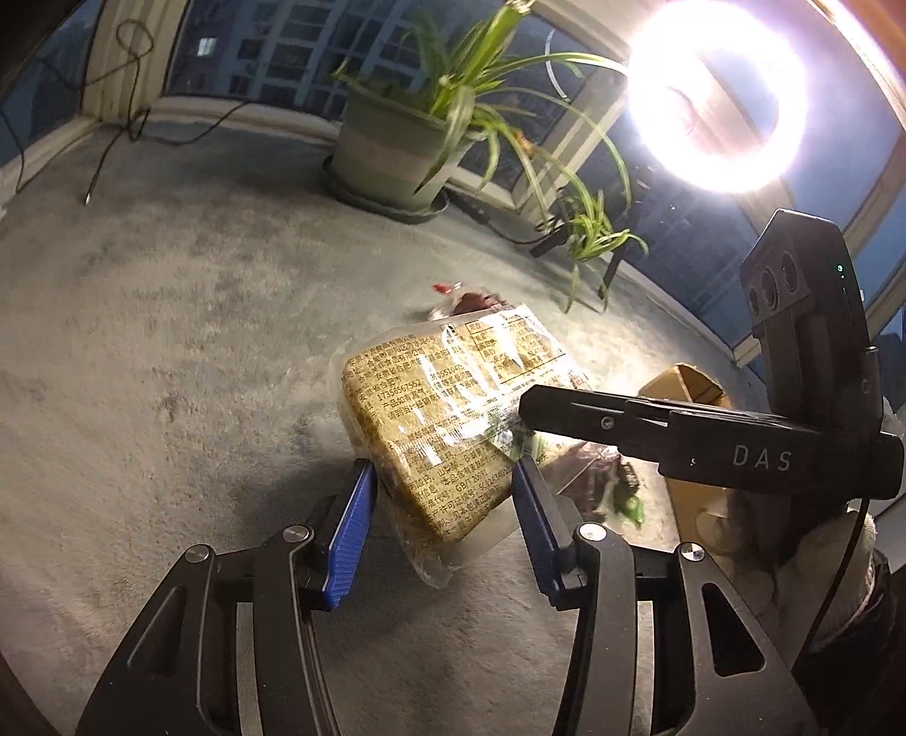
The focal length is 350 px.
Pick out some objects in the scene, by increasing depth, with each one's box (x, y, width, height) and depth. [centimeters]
1. clear plastic snack bag: [331, 305, 269, 282], 13.1 cm
2. potted spider plant: [329, 0, 302, 213], 26.7 cm
3. potted spider plant: [558, 190, 90, 122], 35.4 cm
4. black cable: [445, 187, 121, 59], 42.4 cm

